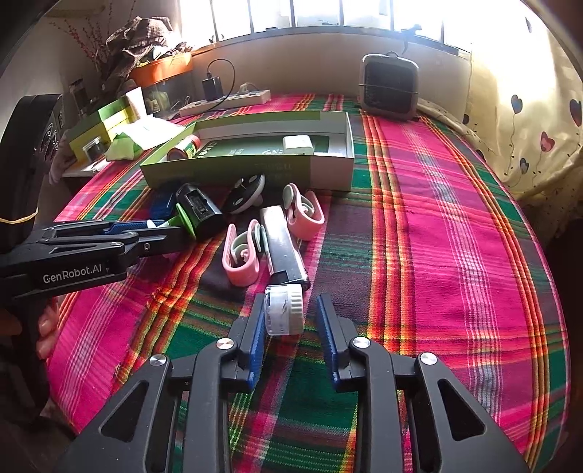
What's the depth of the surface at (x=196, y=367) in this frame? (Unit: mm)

Approximately 61mm

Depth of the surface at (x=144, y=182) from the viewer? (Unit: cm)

Approximately 26cm

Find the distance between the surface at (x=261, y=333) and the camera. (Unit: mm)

Approximately 89mm

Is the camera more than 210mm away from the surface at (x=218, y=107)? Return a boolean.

True

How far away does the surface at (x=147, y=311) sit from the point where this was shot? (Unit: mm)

Approximately 131mm

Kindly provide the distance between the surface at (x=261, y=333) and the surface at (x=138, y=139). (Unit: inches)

Approximately 17in

